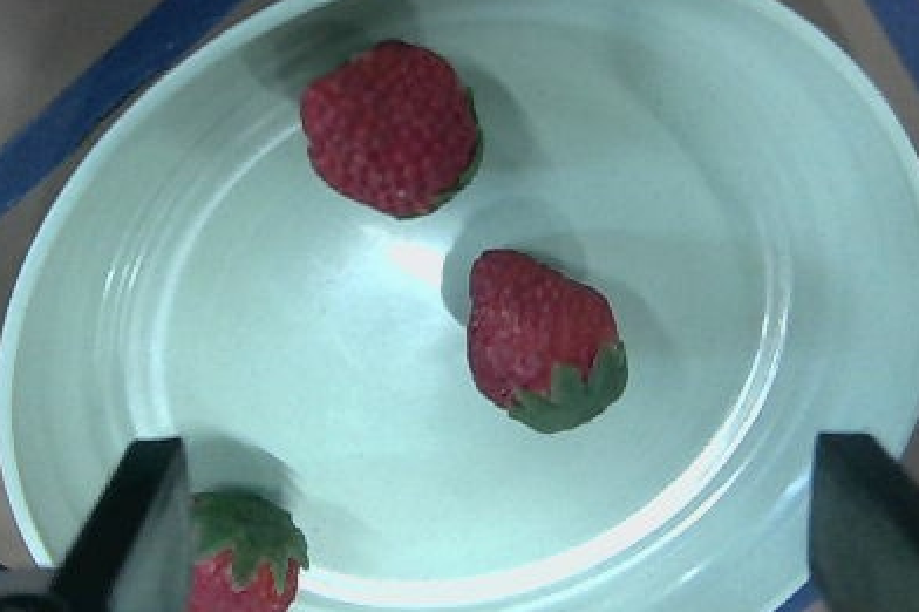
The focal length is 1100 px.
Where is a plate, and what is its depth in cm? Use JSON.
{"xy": [690, 151], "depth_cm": 22.7}
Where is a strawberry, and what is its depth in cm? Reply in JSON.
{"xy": [387, 118], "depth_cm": 19.6}
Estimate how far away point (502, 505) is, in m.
0.26
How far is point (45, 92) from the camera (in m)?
0.20
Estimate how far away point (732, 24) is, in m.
0.20
